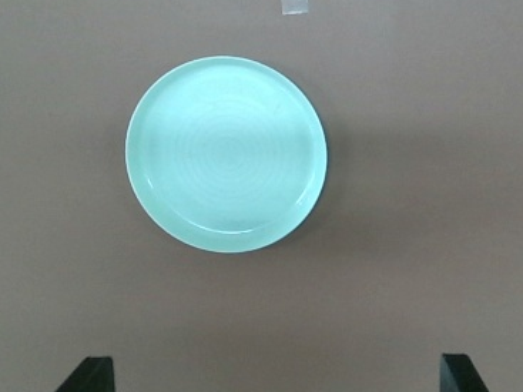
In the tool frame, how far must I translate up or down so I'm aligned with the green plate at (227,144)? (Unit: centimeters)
4 up
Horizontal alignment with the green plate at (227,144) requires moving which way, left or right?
left
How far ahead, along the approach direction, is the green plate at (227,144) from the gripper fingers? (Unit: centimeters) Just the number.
36
